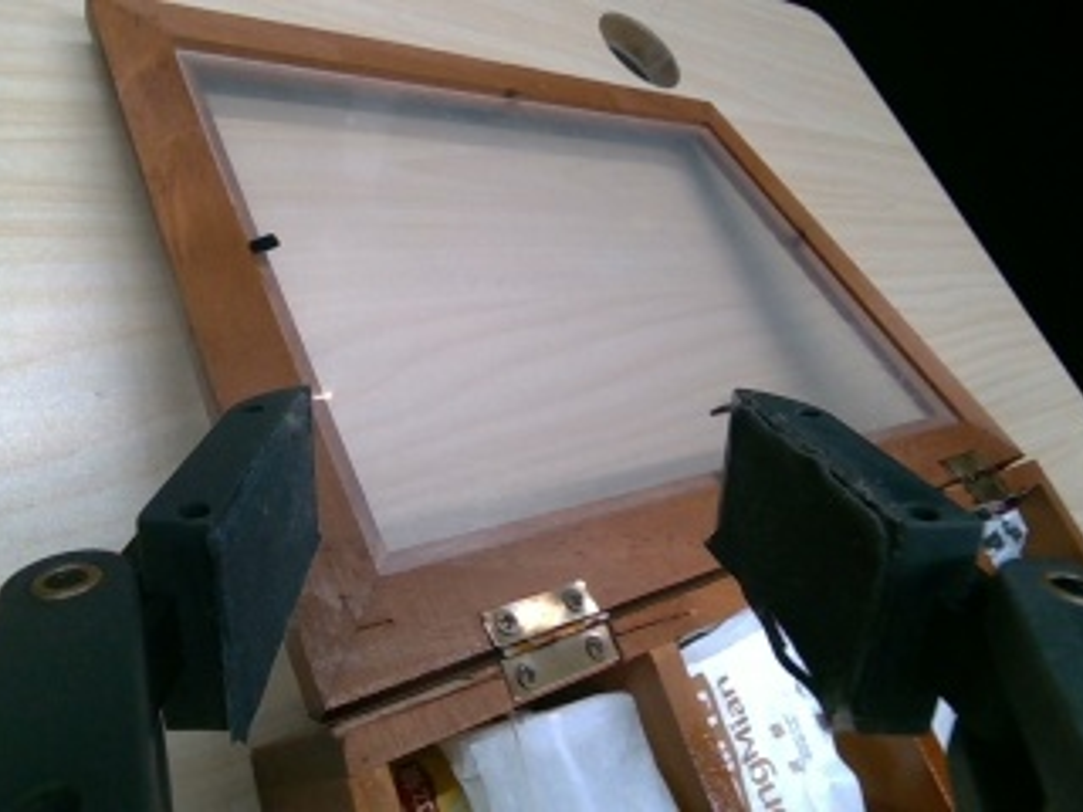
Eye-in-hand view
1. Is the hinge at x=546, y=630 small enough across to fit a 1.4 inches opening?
Yes.
